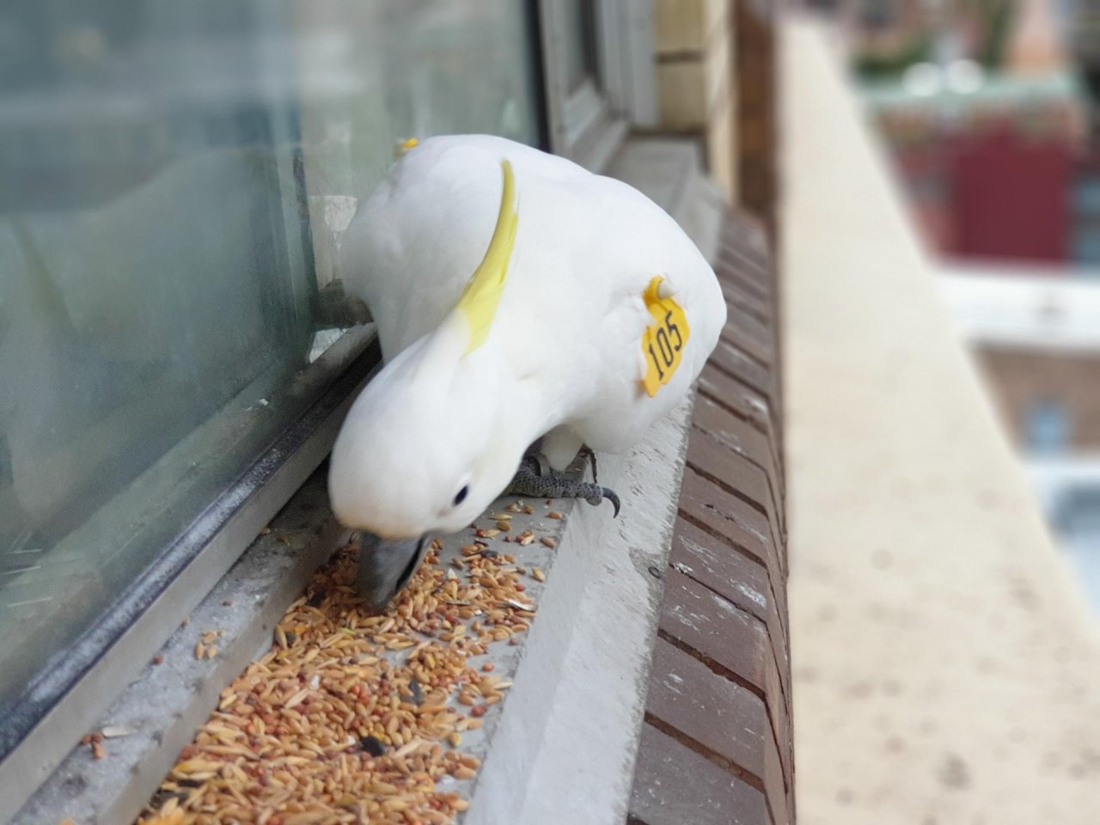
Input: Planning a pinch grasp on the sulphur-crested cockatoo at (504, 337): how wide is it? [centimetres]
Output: approx. 14.9 centimetres
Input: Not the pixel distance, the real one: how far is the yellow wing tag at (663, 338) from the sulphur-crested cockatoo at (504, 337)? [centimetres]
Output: approx. 9.9 centimetres
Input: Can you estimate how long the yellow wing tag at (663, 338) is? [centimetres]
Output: approx. 5.0 centimetres
